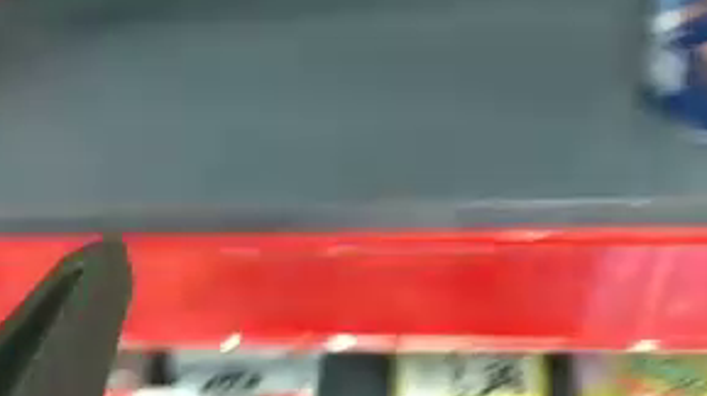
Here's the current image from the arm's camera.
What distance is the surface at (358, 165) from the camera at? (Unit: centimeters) Close to 29.8 centimeters.
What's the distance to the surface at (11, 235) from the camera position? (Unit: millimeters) I'd estimate 292 millimeters.
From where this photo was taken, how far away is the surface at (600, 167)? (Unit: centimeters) Depth: 28.5 centimeters.
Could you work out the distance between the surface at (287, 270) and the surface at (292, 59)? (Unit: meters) Around 0.113 meters, point to point.
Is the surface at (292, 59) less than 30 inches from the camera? yes
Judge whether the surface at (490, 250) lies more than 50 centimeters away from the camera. no
